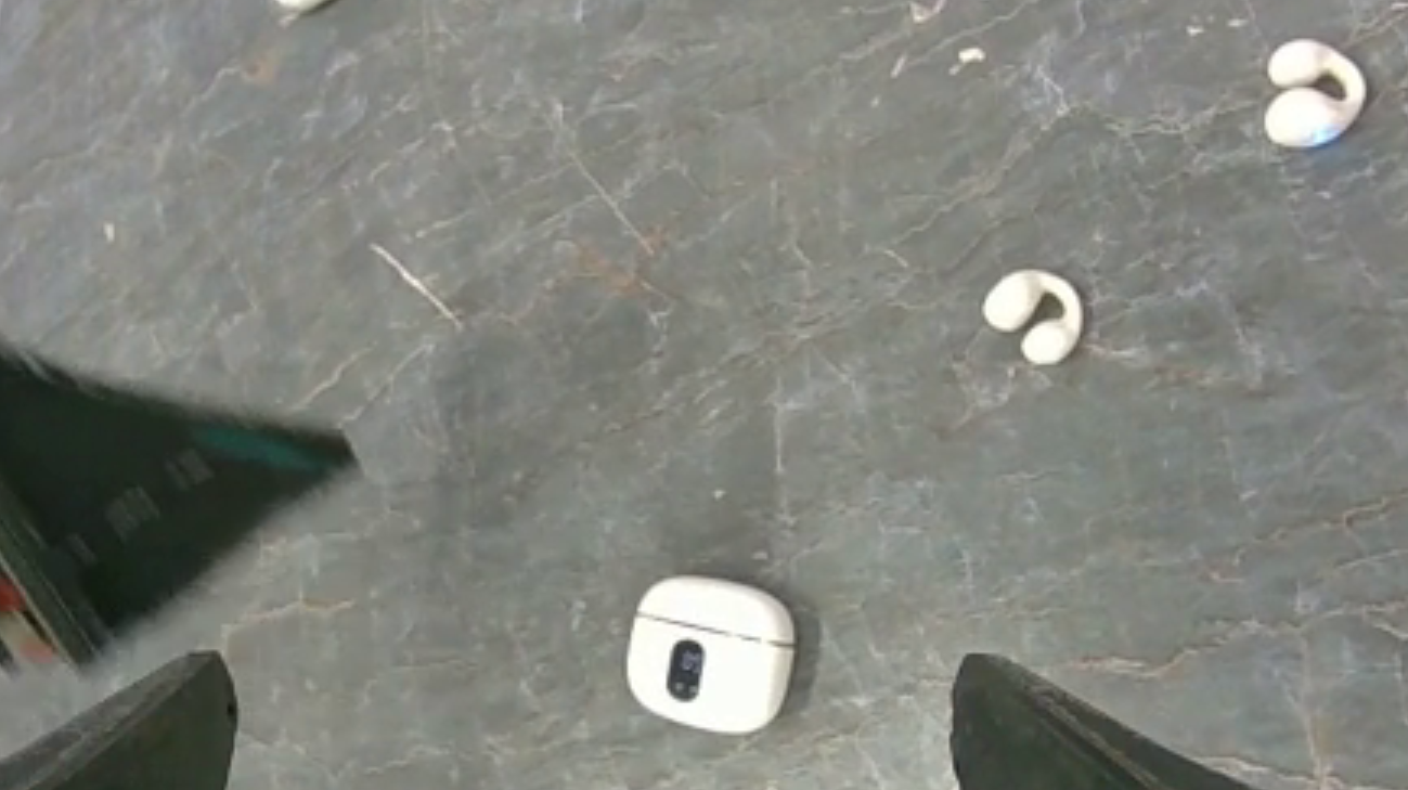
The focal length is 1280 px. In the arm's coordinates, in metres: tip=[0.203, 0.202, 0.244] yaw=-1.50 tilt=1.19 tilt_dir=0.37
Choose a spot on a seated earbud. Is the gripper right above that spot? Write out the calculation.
Seated earbud: pixel (1302, 118)
Where the gripper would land: (1123, 743)
Error right in the picture ≈ 0.062 m
Error up in the picture ≈ 0.154 m
Picture right, in the arm's axes = (cos(yaw), sin(yaw)) = (cos(-1.50), sin(-1.50)) = (0.071, -0.997)
Picture up, in the arm's axes = (-sin(yaw), cos(yaw)) = (0.997, 0.071)
Move = error right · picture right + error up · picture up = 0.062 · (0.071, -0.997) + 0.154 · (0.997, 0.071) = (0.158, -0.051) m
New position = tip + move = (0.203, 0.202) + (0.158, -0.051) = (0.361, 0.151) m
Distance to move = √(0.158² + (-0.051)²) = 0.166 m
Lined up (within 0.02 m)? 0.166 ≥ 0.02, so no
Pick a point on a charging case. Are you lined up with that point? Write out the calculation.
Charging case: pixel (710, 655)
Where the gripper would land: (1123, 743)
Error right in the picture ≈ -0.110 m
Error up in the picture ≈ 0.029 m
Picture right, in the arm's axes = (cos(yaw), sin(yaw)) = (cos(-1.50), sin(-1.50)) = (0.071, -0.997)
Picture up, in the arm's axes = (-sin(yaw), cos(yaw)) = (0.997, 0.071)
Move = error right · picture right + error up · picture up = -0.110 · (0.071, -0.997) + 0.029 · (0.997, 0.071) = (0.021, 0.112) m
New position = tip + move = (0.203, 0.202) + (0.021, 0.112) = (0.224, 0.314) m
Distance to move = √(0.021² + 0.112²) = 0.114 m
Lined up (within 0.02 m)? 0.114 ≥ 0.02, so no
